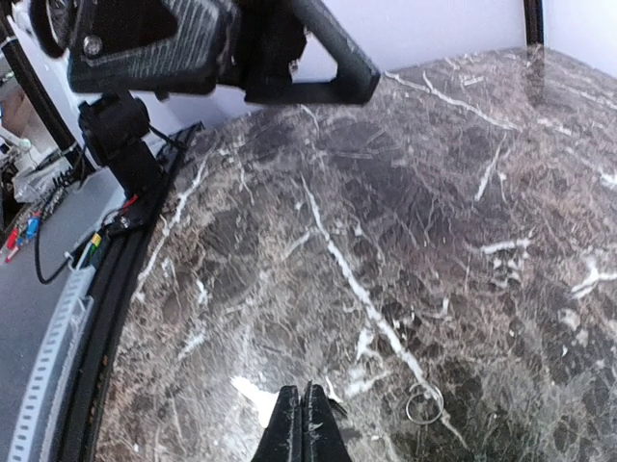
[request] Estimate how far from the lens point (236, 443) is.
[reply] About 16.2 centimeters.
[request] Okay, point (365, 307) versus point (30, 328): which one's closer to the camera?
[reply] Point (365, 307).
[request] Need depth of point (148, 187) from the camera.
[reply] About 42.0 centimeters.
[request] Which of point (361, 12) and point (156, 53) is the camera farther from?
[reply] Point (361, 12).
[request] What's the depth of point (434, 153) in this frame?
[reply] About 30.2 centimeters.
